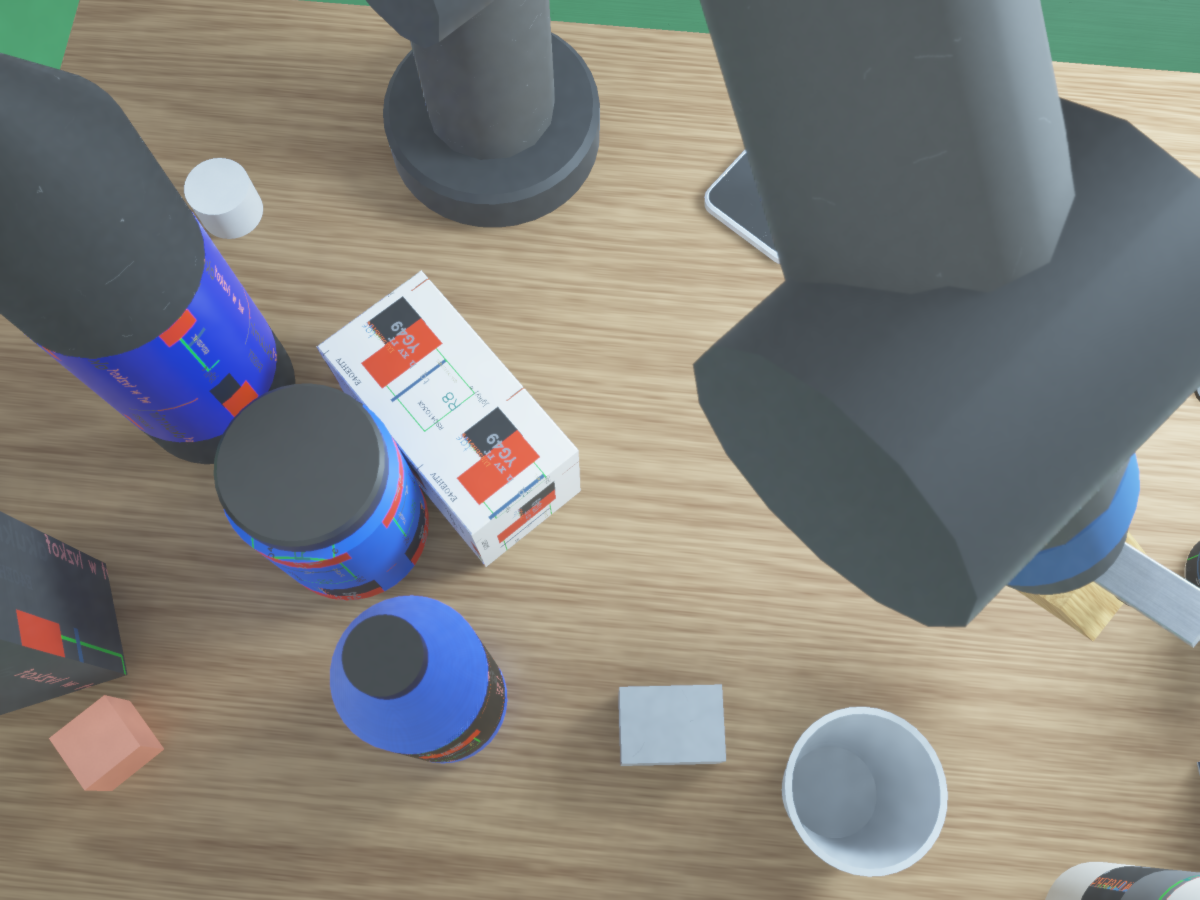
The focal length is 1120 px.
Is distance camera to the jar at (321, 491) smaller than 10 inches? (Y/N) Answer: N
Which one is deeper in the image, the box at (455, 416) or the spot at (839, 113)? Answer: the box at (455, 416)
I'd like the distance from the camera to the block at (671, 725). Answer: 21.6 inches
